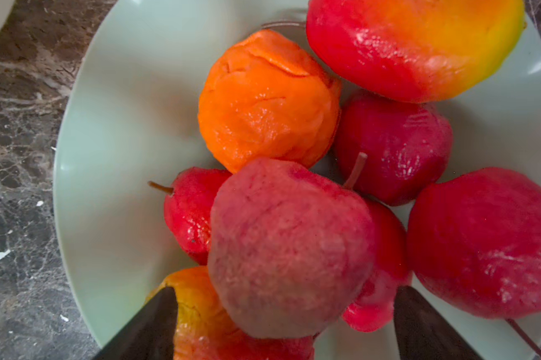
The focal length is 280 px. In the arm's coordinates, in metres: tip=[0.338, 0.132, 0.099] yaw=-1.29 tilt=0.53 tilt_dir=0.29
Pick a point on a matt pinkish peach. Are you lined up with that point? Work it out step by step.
Matt pinkish peach: pixel (286, 246)
Where the gripper would land: (286, 299)
Error right in the picture ~ 0.000 m
Error up in the picture ~ 0.020 m
Picture right, in the arm's axes = (cos(yaw), sin(yaw)) = (cos(-1.29), sin(-1.29)) = (0.277, -0.961)
Picture up, in the arm's axes = (-sin(yaw), cos(yaw)) = (0.961, 0.277)
Move = error right * picture right + error up * picture up = 0.000 * (0.277, -0.961) + 0.020 * (0.961, 0.277) = (0.019, 0.006) m
Goal = tip + move = (0.338, 0.132) + (0.019, 0.006) = (0.357, 0.138) m
Distance to move = sqrt(0.019**2 + 0.006**2) = 0.01992 m
Lined up (within 0.02 m)? 0.01992 < 0.02, so yes
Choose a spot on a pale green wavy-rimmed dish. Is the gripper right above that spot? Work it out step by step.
Pale green wavy-rimmed dish: pixel (130, 100)
Where the gripper would land: (286, 299)
Error right in the picture ~ -0.076 m
Error up in the picture ~ 0.071 m
Picture right, in the arm's axes = (cos(yaw), sin(yaw)) = (cos(-1.29), sin(-1.29)) = (0.277, -0.961)
Picture up, in the arm's axes = (-sin(yaw), cos(yaw)) = (0.961, 0.277)
Move = error right * picture right + error up * picture up = -0.076 * (0.277, -0.961) + 0.071 * (0.961, 0.277) = (0.047, 0.093) m
Goal = tip + move = (0.338, 0.132) + (0.047, 0.093) = (0.385, 0.225) m
Distance to move = sqrt(0.047**2 + 0.093**2) = 0.104 m
Lined up (within 0.02 m)? 0.104 >= 0.02, so no
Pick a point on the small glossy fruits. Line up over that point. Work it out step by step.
Small glossy fruits: pixel (264, 100)
Where the gripper would land: (286, 299)
Error right in the picture ~ -0.010 m
Error up in the picture ~ 0.069 m
Picture right, in the arm's axes = (cos(yaw), sin(yaw)) = (cos(-1.29), sin(-1.29)) = (0.277, -0.961)
Picture up, in the arm's axes = (-sin(yaw), cos(yaw)) = (0.961, 0.277)
Move = error right * picture right + error up * picture up = -0.010 * (0.277, -0.961) + 0.069 * (0.961, 0.277) = (0.064, 0.029) m
Goal = tip + move = (0.338, 0.132) + (0.064, 0.029) = (0.402, 0.161) m
Distance to move = sqrt(0.064**2 + 0.029**2) = 0.070 m
Lined up to begin with (within 0.02 m)? 0.070 >= 0.02, so no
